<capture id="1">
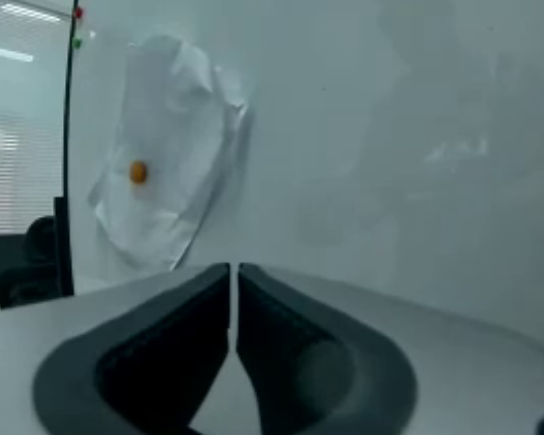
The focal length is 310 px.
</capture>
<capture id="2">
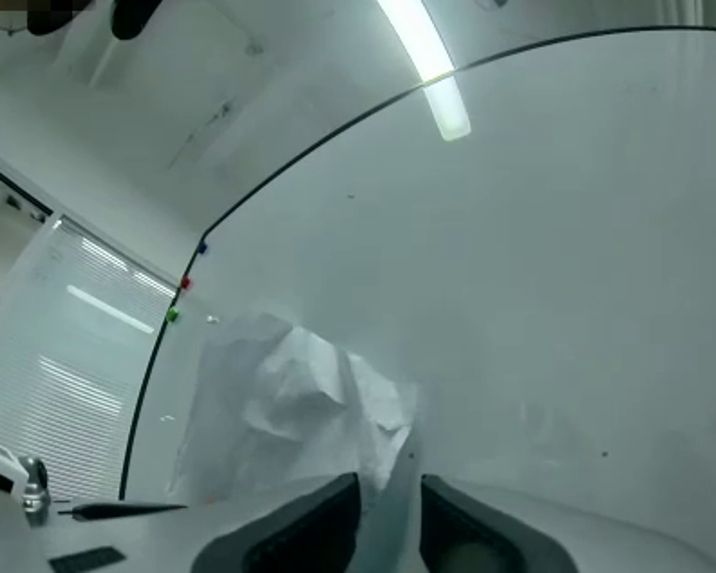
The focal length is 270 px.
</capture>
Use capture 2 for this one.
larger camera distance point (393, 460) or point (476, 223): point (476, 223)
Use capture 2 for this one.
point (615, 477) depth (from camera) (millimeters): 57
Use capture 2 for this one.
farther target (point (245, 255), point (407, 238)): point (245, 255)
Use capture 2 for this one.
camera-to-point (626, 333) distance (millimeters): 84
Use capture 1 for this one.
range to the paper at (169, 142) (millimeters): 330
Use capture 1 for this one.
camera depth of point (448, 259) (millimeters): 201
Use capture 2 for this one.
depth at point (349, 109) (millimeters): 2138
